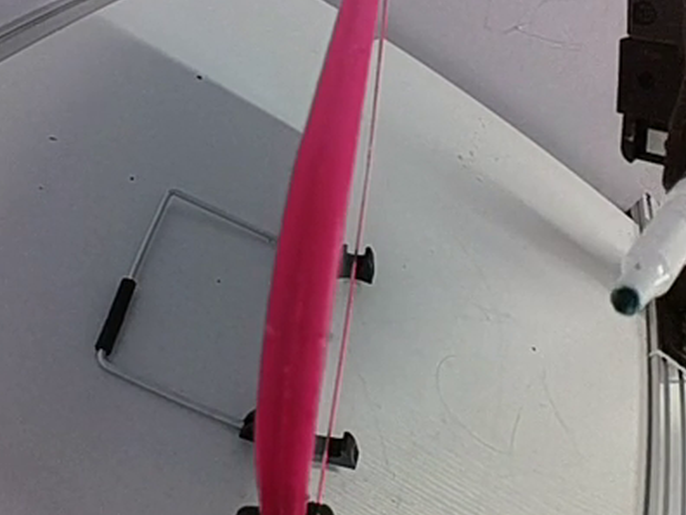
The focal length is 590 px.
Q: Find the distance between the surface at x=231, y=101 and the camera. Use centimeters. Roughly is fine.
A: 53 cm
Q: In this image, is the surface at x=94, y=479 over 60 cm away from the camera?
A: No
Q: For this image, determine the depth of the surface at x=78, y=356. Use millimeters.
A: 328 mm
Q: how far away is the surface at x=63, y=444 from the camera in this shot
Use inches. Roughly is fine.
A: 12 in
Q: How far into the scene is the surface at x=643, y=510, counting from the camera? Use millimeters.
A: 465 mm
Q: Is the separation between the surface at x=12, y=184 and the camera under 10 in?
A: No
